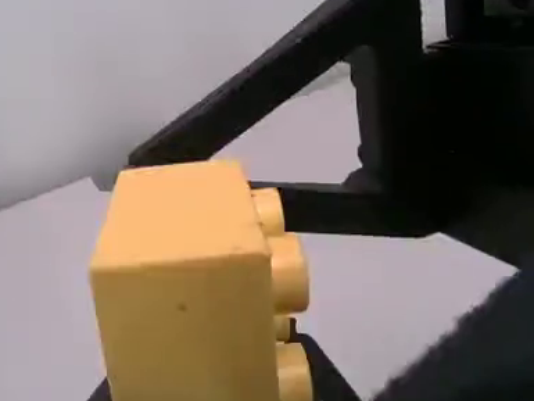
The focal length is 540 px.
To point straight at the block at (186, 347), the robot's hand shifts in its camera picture up.
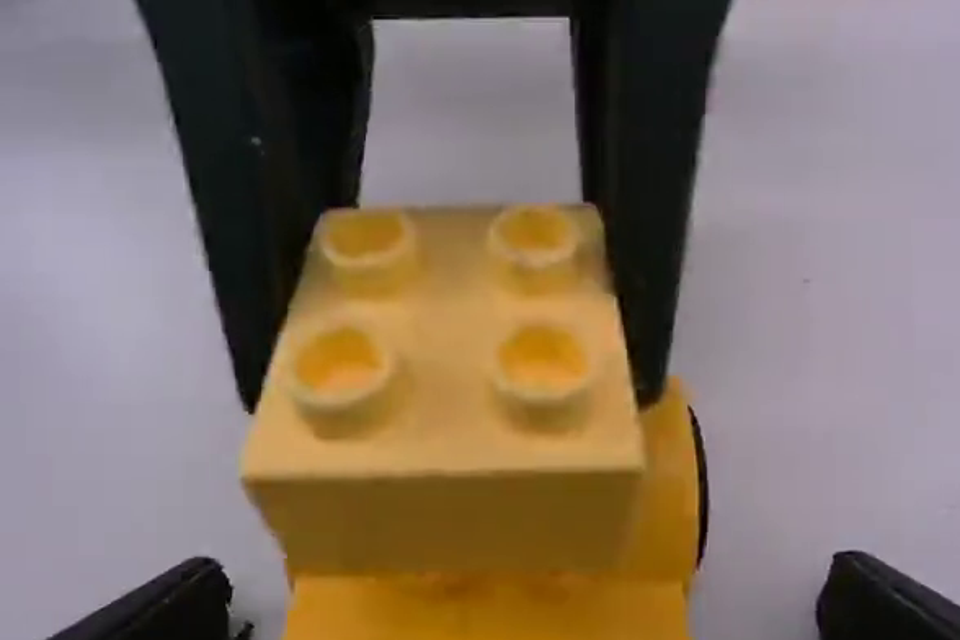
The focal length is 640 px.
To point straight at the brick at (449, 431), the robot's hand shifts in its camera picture up.
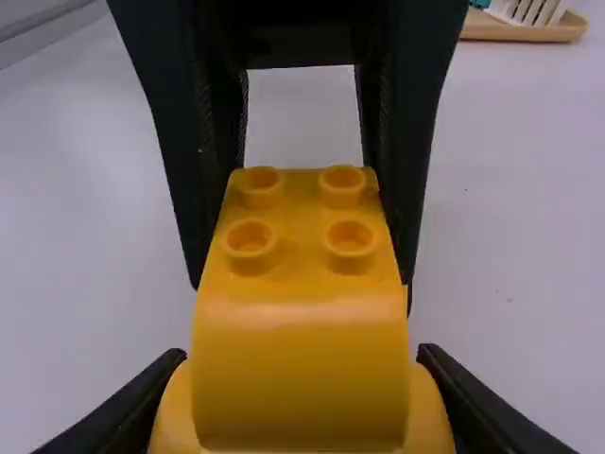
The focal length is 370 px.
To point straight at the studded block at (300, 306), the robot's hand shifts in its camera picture up.
